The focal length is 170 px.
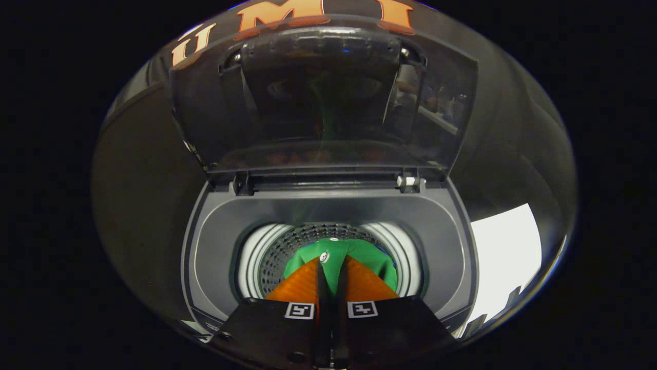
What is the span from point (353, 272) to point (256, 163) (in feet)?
0.668

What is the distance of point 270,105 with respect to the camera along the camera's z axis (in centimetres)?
16.1

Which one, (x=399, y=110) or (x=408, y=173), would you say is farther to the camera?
(x=408, y=173)

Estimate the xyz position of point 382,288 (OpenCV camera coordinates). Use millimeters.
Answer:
(32, 71, 89)

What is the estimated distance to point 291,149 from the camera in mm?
210

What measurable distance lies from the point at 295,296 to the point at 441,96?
0.864 ft

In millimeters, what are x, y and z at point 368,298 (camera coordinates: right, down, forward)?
(21, 72, 79)

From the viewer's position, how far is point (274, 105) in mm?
161

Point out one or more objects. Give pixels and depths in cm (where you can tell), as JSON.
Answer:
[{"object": "washing machine", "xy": [215, 246]}, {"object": "green garment", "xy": [369, 262]}, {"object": "raised lid", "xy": [318, 103], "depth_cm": 16.3}, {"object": "drum", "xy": [267, 257]}]

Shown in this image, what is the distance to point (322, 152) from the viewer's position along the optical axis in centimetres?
21.5

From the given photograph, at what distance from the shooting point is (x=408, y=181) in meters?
0.216

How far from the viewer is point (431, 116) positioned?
16.5cm

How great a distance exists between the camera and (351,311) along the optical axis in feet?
0.200

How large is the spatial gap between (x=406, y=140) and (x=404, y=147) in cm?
1.3

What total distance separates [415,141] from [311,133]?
0.137 metres

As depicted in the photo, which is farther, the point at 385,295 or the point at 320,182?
the point at 320,182

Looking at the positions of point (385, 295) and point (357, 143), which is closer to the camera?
point (385, 295)

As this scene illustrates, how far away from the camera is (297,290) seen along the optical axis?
8.8 centimetres
